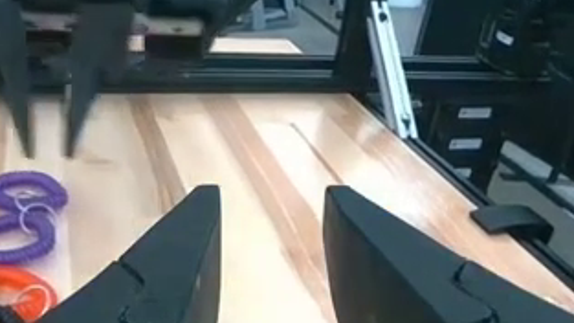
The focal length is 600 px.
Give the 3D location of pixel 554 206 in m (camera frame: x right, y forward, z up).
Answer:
(1.017, 2.413, -0.166)

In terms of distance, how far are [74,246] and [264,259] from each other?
4.82 inches

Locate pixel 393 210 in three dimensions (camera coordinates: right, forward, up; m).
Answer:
(0.081, 0.479, -0.037)

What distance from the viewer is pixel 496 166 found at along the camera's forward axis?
81.3cm

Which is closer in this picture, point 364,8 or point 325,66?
point 364,8

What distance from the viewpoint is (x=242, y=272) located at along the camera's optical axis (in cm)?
37.9

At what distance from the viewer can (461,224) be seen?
0.47 m

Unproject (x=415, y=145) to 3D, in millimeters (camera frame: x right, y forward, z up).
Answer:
(122, 592, 16)

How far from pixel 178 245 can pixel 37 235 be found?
12.92 inches

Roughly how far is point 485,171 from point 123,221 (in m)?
0.55

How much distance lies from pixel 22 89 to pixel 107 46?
56 mm

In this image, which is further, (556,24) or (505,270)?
(556,24)

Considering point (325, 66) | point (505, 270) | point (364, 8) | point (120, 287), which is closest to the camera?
point (120, 287)

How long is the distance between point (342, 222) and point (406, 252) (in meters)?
0.02

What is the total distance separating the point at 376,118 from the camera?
2.095 feet

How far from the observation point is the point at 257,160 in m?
0.51

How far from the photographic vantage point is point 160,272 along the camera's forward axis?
2.81 inches

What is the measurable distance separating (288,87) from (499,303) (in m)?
0.60

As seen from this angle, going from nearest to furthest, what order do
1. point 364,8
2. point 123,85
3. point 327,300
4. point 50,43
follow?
1. point 50,43
2. point 327,300
3. point 123,85
4. point 364,8

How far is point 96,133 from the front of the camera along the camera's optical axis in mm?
506

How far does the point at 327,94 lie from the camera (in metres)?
0.68

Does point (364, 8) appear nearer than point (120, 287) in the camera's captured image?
No

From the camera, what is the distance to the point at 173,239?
82 millimetres
